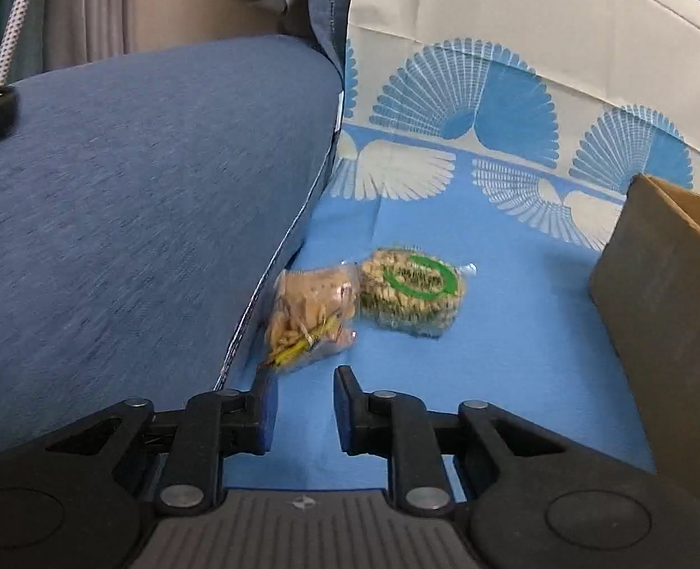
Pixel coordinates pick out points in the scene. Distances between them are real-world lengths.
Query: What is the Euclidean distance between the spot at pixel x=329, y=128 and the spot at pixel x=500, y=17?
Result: 12.1 inches
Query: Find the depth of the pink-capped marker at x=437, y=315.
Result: I don't see the pink-capped marker anywhere in the frame.
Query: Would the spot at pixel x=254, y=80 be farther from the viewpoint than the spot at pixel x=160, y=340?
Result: yes
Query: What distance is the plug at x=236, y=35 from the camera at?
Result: I don't see the plug anywhere in the frame.
